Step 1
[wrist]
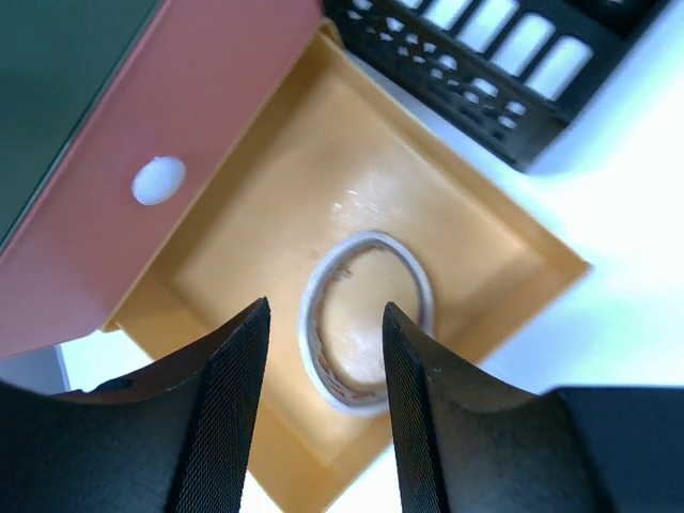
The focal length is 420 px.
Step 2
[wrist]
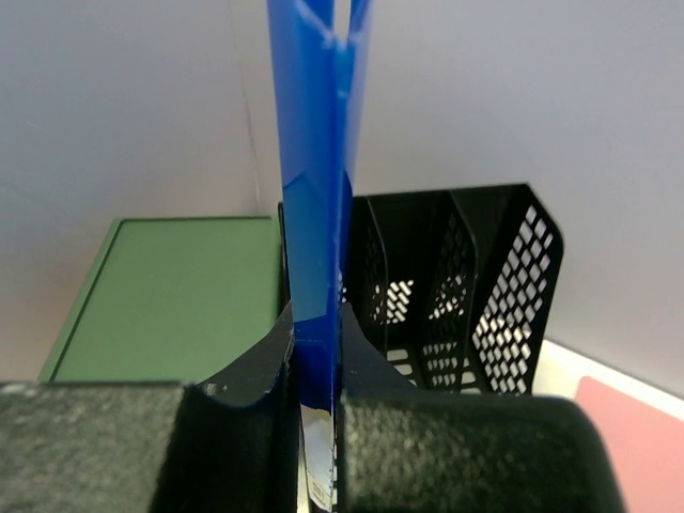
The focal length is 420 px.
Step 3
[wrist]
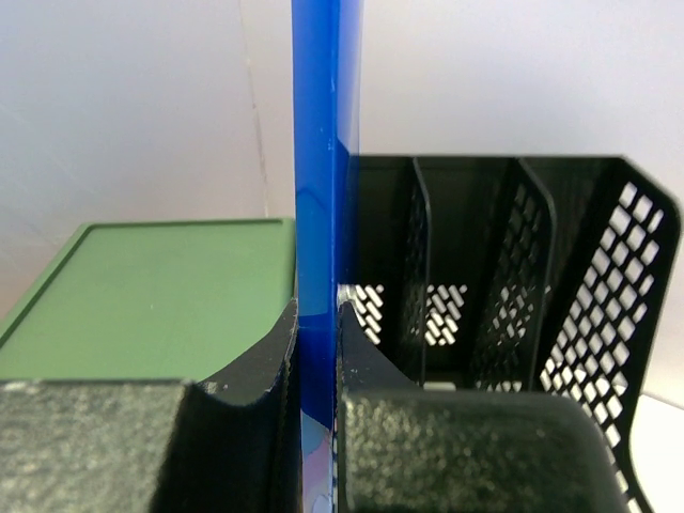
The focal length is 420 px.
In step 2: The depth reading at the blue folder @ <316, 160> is 63mm.
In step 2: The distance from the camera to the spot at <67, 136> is 414mm.
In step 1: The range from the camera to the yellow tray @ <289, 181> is 263mm.
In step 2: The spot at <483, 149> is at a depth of 479mm.
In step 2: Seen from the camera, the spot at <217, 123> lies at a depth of 588mm.
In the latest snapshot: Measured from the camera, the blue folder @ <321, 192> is 88mm away.
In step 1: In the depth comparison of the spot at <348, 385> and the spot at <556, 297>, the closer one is the spot at <556, 297>.
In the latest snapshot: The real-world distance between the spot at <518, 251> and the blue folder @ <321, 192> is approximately 274mm.
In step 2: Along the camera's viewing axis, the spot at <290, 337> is 107mm out.
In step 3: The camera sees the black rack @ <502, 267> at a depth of 352mm.
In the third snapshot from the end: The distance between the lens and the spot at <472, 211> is 239mm.
